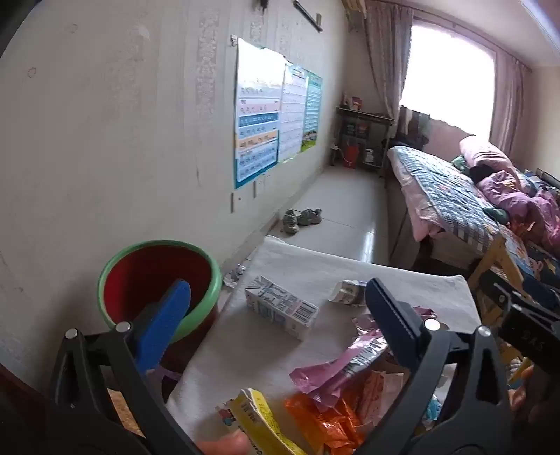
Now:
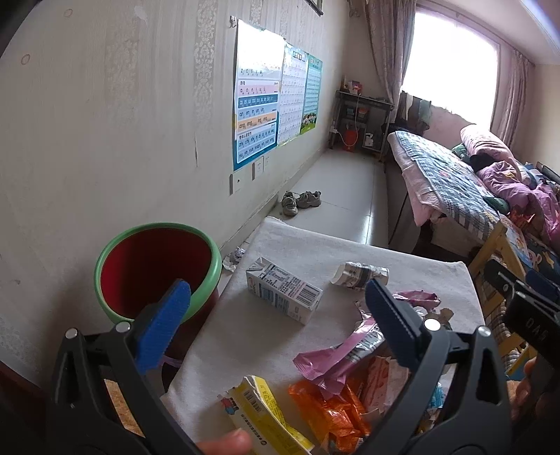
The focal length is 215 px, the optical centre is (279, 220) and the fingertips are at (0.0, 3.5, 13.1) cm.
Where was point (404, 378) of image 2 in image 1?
[398, 391]
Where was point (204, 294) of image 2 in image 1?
[204, 310]
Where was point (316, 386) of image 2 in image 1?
[311, 399]
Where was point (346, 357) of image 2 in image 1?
[341, 371]
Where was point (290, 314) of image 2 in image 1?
[288, 330]
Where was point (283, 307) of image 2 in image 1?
[281, 323]
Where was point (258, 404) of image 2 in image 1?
[254, 415]
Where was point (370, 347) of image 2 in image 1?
[364, 362]
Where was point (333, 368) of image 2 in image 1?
[328, 382]
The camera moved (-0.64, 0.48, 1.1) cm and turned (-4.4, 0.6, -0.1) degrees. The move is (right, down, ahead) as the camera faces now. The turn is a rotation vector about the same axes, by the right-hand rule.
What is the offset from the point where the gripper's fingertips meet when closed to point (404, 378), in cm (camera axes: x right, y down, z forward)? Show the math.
Match in image 1: (398, 391)
Lens distortion: noticeable, but triangulation still works here
With the camera's turn undone = (398, 391) rotated by (4.4, -0.6, 0.1) degrees = (388, 365)
Disparity in x = 388 - 404 = -16 px
Pixels from centre = 388 - 279 = 109 px
Depth = (focal length · move right - pixels from centre · move ahead) / disparity = (215 · (-0.64) - 109 · 1.1) / (-16) = (-137.6 - 119.9) / (-16) = -257.5 / (-16) = 16.1 cm
Right of the camera ≈ 14.0 cm
Down from the camera ≈ 17.8 cm
Offset = (right, down, depth) - fingertips = (14.0, 17.8, 16.1) - (0.0, 3.5, 13.1) = (14.0, 14.3, 3.0) cm
Would closing now pinch that exact spot? no
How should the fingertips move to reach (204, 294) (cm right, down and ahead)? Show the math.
Match in image 1: (204, 310)
Lens distortion: too large to triangulate
Depth by eye ≈ 28.1 cm
Right of the camera ≈ -10.8 cm
Down from the camera ≈ 10.6 cm
Offset = (right, down, depth) - fingertips = (-10.8, 10.6, 28.1) - (0.0, 3.5, 13.1) = (-10.8, 7.1, 15.0) cm
Would closing now pinch that exact spot? no
